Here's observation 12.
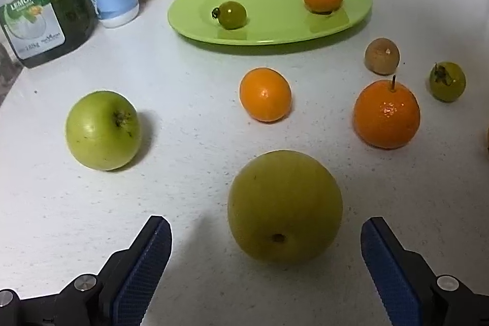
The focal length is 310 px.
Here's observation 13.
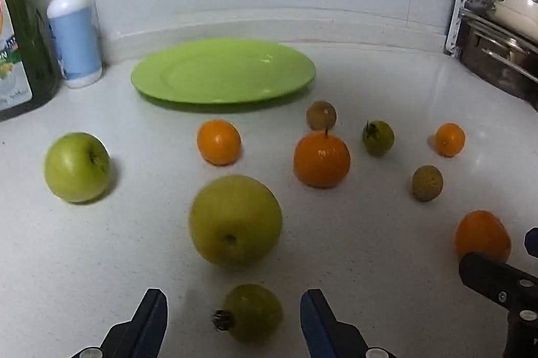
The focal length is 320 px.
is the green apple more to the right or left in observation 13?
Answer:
left
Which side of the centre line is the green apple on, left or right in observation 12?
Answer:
left
